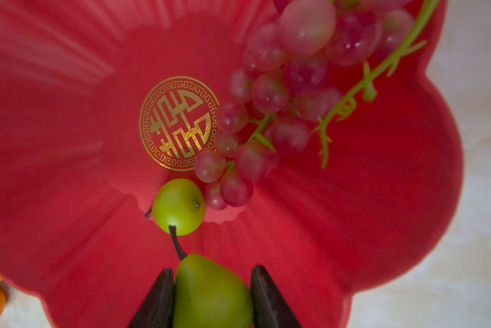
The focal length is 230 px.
Suppose we store range-from-camera for the gold emblem seen at (178, 128) and the green pear seen at (213, 312). Which gets the minimum of the two ranges, the green pear seen at (213, 312) or the gold emblem seen at (178, 128)? -> the green pear
Were the photo printed and hung upside down on a wall, which of the green pear seen at (213, 312) or the gold emblem seen at (178, 128) would be seen nearer the ceiling? -> the green pear
Suppose a laser rangefinder on the camera measures both. Which reflection returns later, the gold emblem seen at (178, 128) or the green pear seen at (213, 312)? -> the gold emblem
